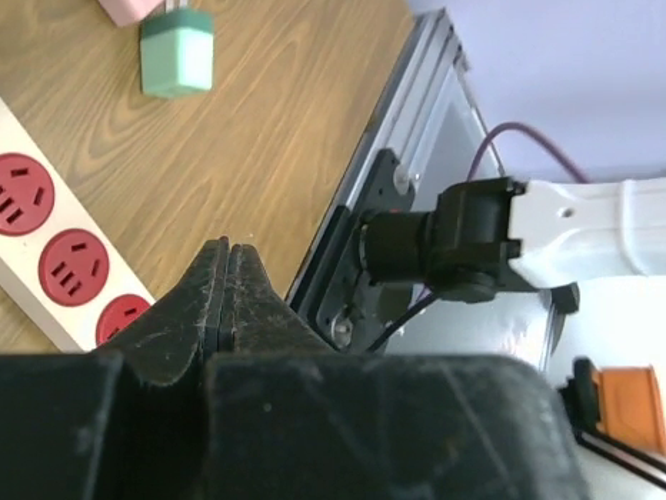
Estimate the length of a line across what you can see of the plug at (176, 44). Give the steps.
Actual size: about 4.4 cm
Endpoints: (140, 44), (212, 44)
Size in the image = 212 - 140 = 72 px
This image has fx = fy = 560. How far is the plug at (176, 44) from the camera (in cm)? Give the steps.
Depth = focal length * actual size / size in the image = 560 * 4.4 / 72 = 34.2 cm
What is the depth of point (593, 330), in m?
2.14
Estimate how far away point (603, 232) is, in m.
0.34
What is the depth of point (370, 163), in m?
0.53
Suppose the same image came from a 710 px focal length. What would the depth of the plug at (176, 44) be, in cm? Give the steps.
Depth = focal length * actual size / size in the image = 710 * 4.4 / 72 = 43.4 cm
